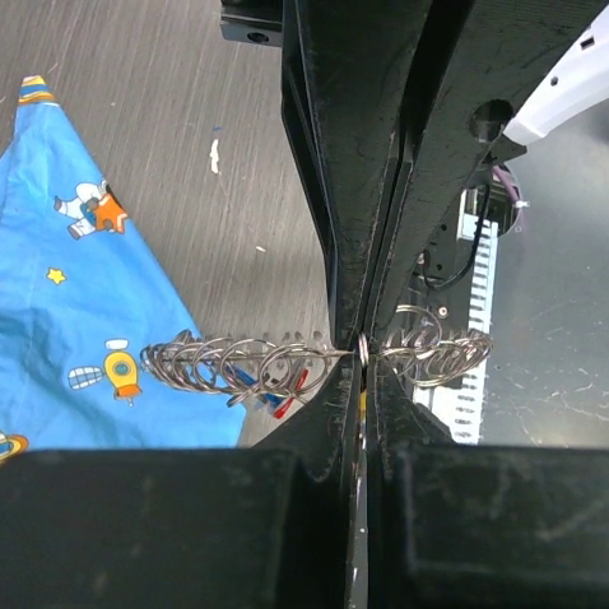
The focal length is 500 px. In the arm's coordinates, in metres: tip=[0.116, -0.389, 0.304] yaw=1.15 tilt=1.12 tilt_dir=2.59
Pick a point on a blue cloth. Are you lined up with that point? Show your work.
Blue cloth: pixel (70, 287)
Going straight down, the gripper lands at: (271, 398)
Error right in the picture ≈ -0.153 m
Error up in the picture ≈ 0.076 m
Picture right, in the arm's axes = (cos(yaw), sin(yaw)) = (cos(1.15), sin(1.15)) = (0.408, 0.913)
Picture up, in the arm's axes = (-sin(yaw), cos(yaw)) = (-0.913, 0.408)
Move = error right × picture right + error up × picture up = -0.153 × (0.408, 0.913) + 0.076 × (-0.913, 0.408) = (-0.132, -0.109) m
Target = tip + move = (0.116, -0.389) + (-0.132, -0.109) = (-0.016, -0.498) m
Length of the move = √((-0.132)² + (-0.109)²) = 0.171 m
Lined up (within 0.02 m)? 0.171 ≥ 0.02, so no
